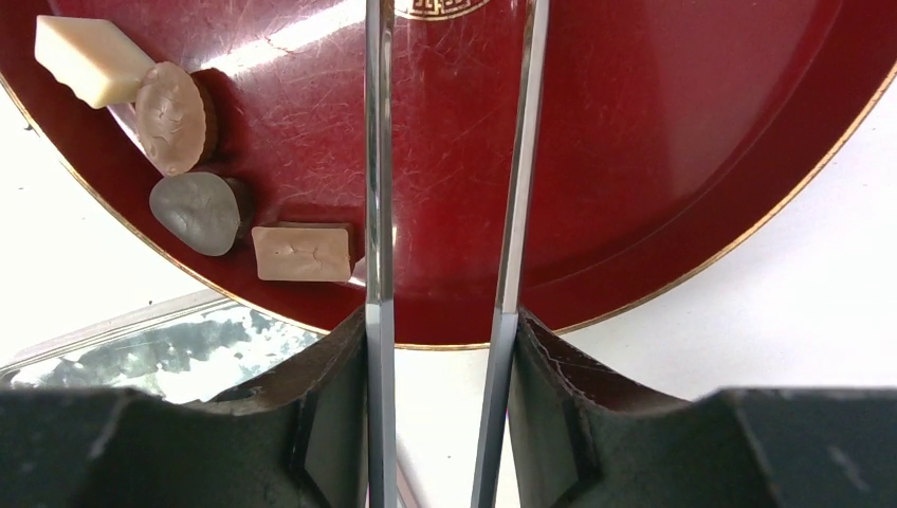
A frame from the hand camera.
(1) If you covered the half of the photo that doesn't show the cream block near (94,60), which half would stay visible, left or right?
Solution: Left.
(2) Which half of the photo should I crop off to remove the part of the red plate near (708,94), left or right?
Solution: Right.
